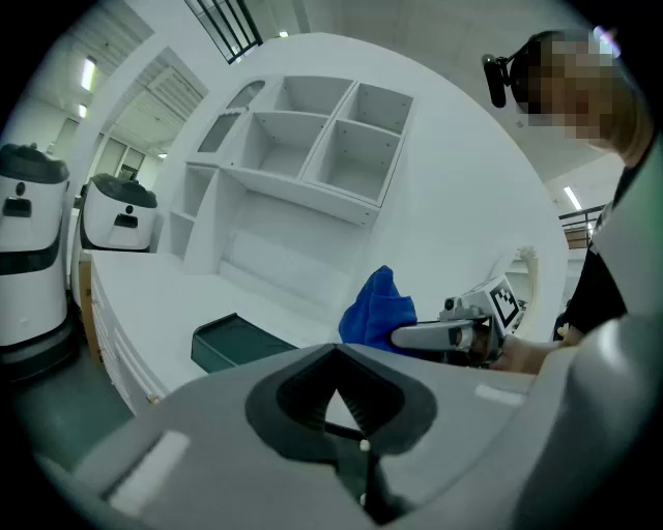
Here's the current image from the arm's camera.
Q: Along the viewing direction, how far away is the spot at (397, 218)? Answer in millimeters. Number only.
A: 704
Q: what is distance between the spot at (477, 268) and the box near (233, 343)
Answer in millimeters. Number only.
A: 1039
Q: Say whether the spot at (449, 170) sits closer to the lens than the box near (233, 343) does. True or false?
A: false
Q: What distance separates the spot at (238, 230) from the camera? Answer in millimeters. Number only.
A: 788
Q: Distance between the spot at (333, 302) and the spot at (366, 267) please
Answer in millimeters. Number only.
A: 228
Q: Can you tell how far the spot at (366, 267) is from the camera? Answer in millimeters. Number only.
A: 718
